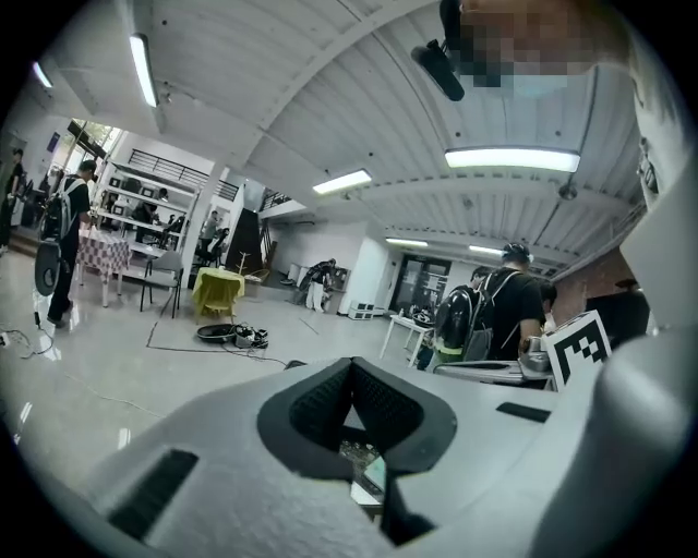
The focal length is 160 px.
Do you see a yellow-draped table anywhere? yes
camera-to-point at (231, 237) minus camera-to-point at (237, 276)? The point at (231, 237) sits 2.63 m further back.
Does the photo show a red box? no
